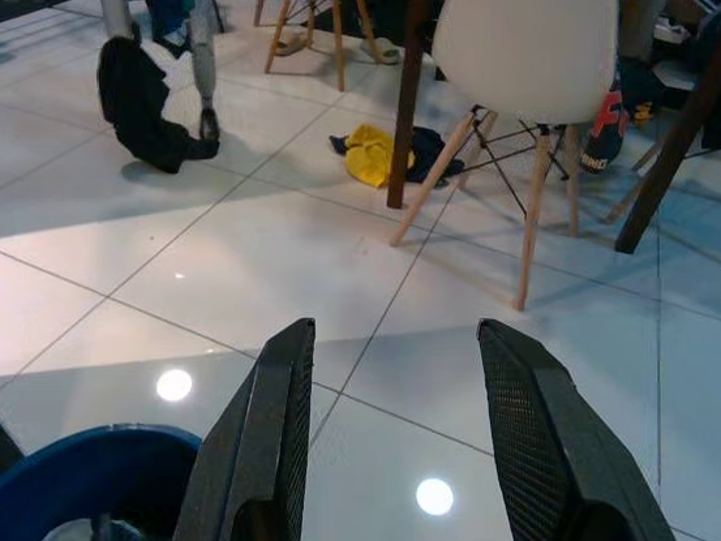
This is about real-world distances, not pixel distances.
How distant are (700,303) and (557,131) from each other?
525 millimetres

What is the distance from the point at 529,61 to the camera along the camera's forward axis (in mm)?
883

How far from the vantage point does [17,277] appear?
43.43 inches

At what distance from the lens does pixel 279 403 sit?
0.261 ft

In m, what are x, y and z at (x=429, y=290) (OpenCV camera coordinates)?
(0.150, 0.042, 1.162)

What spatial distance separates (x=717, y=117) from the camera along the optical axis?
106.9 cm

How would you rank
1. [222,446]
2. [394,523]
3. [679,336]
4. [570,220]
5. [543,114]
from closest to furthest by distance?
[222,446] < [394,523] < [543,114] < [679,336] < [570,220]

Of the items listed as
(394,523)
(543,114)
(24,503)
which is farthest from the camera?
(543,114)

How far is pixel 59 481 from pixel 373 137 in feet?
3.747

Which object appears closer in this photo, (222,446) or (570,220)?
(222,446)

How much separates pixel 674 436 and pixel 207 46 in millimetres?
1373

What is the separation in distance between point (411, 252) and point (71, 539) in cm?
87.4

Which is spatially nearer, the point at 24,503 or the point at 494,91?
the point at 24,503

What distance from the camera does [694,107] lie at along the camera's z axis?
105.8 centimetres

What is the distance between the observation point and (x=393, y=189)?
1.344 m

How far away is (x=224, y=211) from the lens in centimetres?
131.7

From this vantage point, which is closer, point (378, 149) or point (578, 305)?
point (578, 305)

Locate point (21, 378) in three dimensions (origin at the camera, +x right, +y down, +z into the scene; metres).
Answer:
(-0.609, 0.194, 0.929)

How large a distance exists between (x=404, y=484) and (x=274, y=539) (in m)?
0.829

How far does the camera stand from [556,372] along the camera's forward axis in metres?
0.086

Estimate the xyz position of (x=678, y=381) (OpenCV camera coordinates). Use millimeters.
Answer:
(612, 214, 1026)

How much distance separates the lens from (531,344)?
0.095 metres

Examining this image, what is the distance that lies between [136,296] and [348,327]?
0.448 metres
